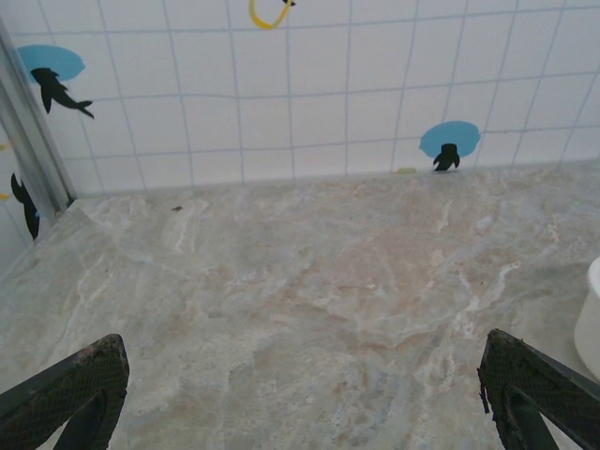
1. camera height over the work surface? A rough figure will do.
about 24cm
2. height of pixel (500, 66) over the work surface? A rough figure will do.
about 13cm
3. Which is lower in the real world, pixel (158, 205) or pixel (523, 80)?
pixel (158, 205)
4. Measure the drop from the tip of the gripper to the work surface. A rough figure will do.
about 16cm
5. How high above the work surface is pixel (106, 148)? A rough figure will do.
about 5cm
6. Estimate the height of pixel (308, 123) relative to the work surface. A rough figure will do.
about 7cm
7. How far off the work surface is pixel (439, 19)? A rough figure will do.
about 19cm
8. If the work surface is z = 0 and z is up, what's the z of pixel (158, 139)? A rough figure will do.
about 6cm
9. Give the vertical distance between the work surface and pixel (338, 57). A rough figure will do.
about 15cm
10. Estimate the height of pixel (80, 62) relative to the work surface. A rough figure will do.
about 16cm
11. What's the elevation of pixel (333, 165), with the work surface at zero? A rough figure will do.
about 0cm
